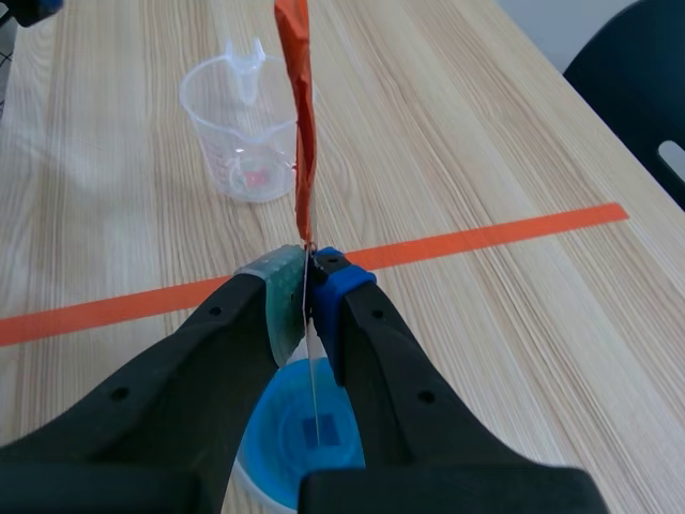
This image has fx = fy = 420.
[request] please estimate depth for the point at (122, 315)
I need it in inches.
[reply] Approximately 11.2 in
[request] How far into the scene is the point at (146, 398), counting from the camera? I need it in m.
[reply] Approximately 0.063 m
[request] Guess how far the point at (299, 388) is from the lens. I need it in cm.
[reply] Approximately 25.8 cm
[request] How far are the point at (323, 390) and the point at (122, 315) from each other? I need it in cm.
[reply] Approximately 14.8 cm
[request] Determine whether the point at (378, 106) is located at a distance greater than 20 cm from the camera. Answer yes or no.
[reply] Yes
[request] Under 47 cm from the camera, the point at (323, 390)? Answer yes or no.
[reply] Yes
